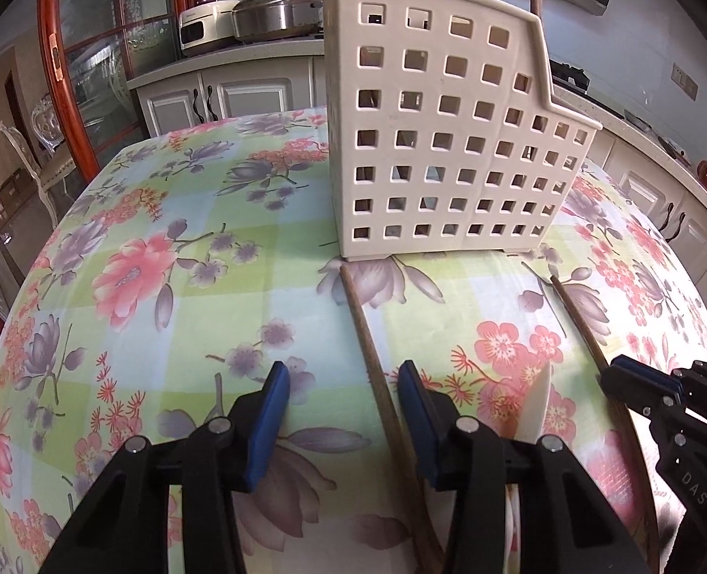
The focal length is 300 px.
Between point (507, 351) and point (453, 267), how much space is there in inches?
2.43

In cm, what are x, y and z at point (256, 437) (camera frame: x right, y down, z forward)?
(-2.7, 4.3, 7.4)

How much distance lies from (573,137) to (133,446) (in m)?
0.227

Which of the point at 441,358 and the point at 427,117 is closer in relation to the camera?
the point at 427,117

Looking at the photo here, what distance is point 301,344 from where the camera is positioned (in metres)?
0.141

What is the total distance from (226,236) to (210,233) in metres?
0.015

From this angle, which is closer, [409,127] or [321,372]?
[409,127]

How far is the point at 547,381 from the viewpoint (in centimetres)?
9.8

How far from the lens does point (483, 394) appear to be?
0.126 metres

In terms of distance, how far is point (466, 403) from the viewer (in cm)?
12.3

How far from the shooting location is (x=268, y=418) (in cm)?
8.7

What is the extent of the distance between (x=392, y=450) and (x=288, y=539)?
59 millimetres

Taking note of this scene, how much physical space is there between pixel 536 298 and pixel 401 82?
147mm

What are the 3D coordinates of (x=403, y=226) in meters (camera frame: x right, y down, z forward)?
(0.027, -0.032, 0.155)

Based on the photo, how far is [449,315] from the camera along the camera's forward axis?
0.504 ft

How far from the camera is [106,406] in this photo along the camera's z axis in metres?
0.109

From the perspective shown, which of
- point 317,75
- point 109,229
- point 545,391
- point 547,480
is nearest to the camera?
point 547,480

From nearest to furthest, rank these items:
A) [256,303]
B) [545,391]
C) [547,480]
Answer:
[547,480], [545,391], [256,303]

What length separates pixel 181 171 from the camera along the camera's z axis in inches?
10.10

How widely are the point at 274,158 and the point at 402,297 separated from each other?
0.638 feet

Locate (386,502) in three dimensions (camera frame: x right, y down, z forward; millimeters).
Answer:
(14, 86, 96)

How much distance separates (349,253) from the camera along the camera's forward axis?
16.6cm

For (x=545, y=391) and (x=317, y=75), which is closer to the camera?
(x=545, y=391)
